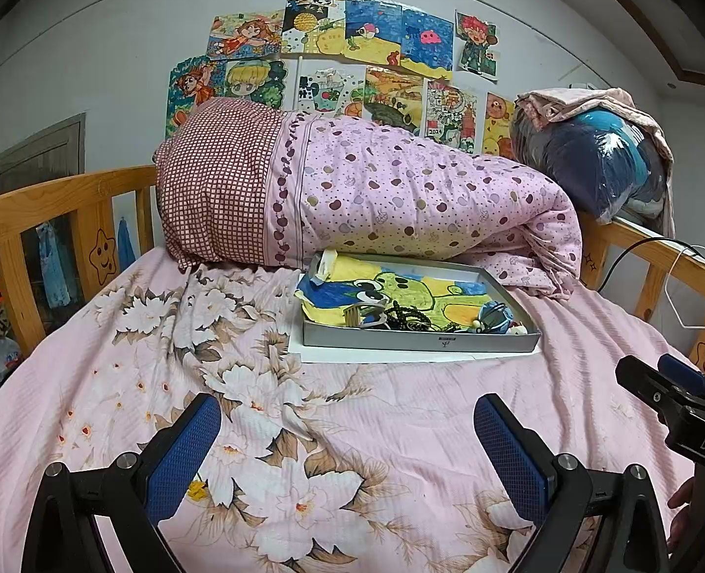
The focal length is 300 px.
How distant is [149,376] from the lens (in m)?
0.25

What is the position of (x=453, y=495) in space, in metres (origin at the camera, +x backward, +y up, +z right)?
(-0.184, -0.161, 0.081)

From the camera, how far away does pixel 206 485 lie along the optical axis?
0.17 meters

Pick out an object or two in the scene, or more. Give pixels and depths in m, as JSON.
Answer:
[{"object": "rolled pink dotted quilt", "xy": [392, 200], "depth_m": 0.508}, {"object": "shallow grey tray", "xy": [421, 341], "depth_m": 0.368}]

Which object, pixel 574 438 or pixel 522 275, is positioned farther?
pixel 522 275

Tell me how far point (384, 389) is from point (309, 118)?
1.945ft

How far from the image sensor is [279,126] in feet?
1.82

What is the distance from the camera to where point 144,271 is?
44.0 centimetres

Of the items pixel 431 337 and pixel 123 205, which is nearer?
pixel 431 337

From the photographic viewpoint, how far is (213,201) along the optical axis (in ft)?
1.58

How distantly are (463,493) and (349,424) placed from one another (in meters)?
0.12

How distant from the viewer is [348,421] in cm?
25.5

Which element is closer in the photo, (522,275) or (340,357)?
(340,357)

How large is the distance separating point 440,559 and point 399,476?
0.08 meters

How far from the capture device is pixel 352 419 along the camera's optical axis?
25.8 cm

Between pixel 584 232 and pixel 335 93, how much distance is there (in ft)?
3.33

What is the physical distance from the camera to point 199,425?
0.278 ft

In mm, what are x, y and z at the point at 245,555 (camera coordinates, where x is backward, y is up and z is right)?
(-124, -168, -67)
